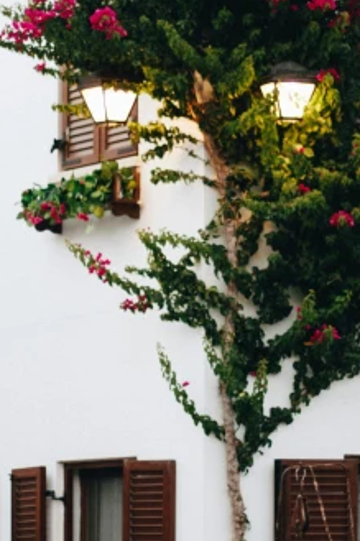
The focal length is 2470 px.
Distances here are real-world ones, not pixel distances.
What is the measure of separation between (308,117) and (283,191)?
0.51 m

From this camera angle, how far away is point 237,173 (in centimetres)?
1662

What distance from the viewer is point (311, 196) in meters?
16.1

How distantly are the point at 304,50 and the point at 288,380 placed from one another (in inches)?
87.8

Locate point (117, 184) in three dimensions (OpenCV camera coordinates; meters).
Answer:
(-0.43, -0.59, 17.18)

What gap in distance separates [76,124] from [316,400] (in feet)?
9.42

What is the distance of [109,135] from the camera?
17696 mm

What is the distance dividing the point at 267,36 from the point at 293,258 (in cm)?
150

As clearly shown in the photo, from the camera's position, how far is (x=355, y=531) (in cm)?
1695

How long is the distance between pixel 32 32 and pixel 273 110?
73.7 inches

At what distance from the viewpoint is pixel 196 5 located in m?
16.5

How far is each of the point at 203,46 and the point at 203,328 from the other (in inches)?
74.4

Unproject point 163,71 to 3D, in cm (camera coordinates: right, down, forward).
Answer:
(-11, -133, 1657)

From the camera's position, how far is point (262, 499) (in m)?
16.5

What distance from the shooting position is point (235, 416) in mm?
16414

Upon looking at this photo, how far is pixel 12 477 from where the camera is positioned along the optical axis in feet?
60.0

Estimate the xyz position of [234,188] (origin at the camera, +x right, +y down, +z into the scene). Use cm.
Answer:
(37, -55, 1664)

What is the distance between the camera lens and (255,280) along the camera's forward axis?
650 inches
